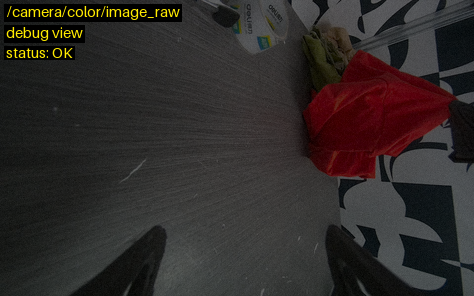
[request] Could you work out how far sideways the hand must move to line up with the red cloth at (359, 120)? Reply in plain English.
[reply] 24.1 cm to the right, roughly.
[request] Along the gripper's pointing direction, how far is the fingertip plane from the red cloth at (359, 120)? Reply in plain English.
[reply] 25.1 cm.
